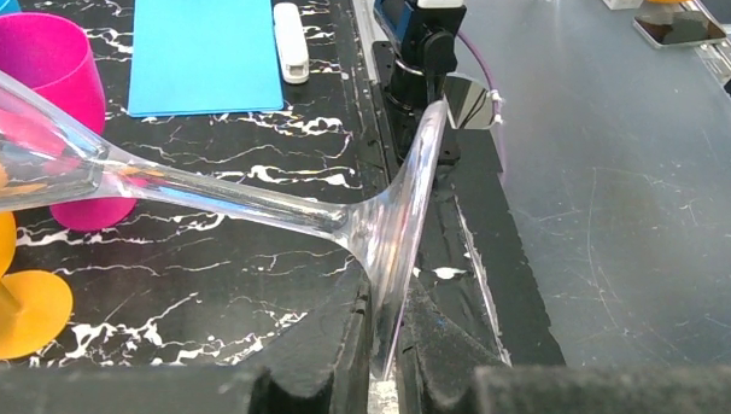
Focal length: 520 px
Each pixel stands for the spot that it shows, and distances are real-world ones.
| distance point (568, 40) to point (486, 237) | 15.2 inches |
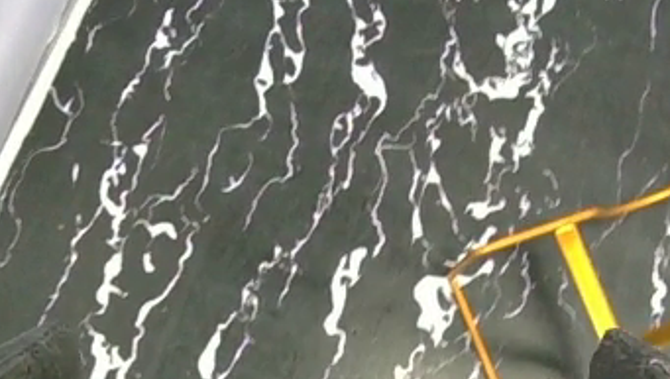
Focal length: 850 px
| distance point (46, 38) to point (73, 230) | 4.8 inches |
